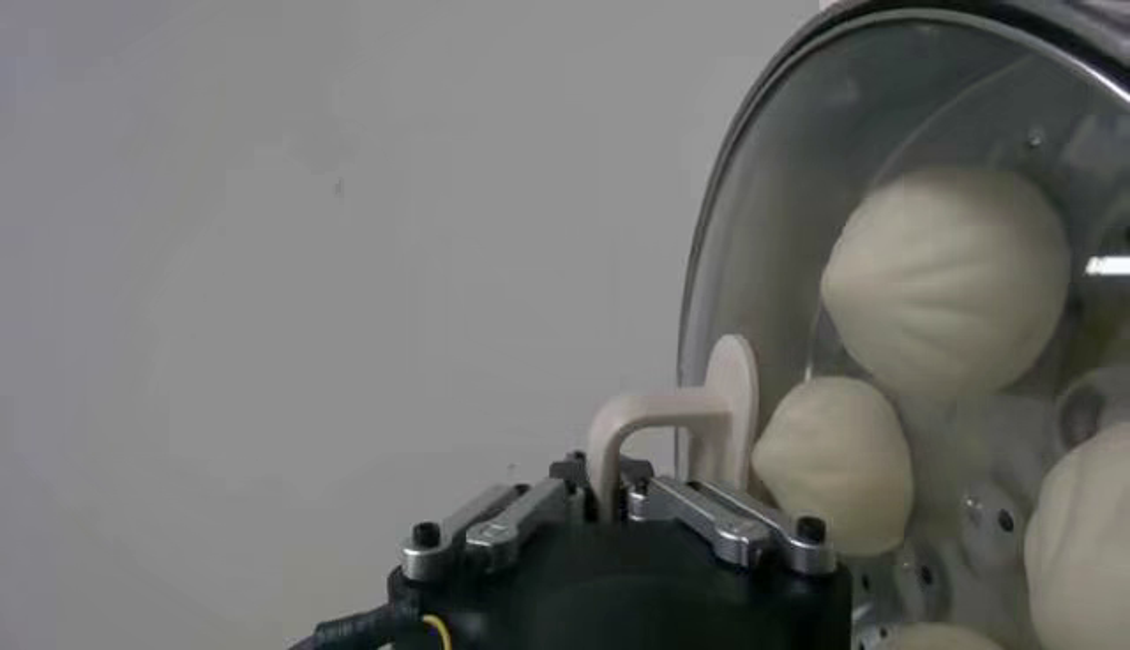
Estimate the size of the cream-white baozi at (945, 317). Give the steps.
Real size: about 7.3 cm
Edge pixels: (945, 168), (945, 398)
Size in the image = 398 - 168 = 230 px
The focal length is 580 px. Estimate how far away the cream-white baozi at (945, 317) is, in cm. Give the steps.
Depth = focal length * real size / size in the image = 580 * 7.3 / 230 = 18.4 cm
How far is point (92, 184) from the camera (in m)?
0.451
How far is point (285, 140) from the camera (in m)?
0.452
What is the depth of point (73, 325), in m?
0.461
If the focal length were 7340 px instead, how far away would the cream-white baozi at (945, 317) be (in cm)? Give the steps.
Depth = focal length * real size / size in the image = 7340 * 7.3 / 230 = 233.0 cm
